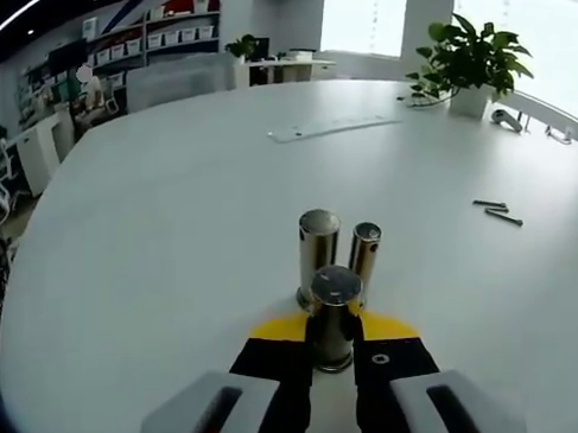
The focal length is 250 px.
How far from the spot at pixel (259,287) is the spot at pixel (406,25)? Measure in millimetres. 3206mm
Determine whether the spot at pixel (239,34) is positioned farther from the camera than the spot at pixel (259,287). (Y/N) Y
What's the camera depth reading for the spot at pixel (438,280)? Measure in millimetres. 156mm
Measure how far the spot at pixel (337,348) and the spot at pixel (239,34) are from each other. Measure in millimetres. 5453mm
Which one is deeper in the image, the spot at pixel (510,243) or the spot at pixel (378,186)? the spot at pixel (378,186)
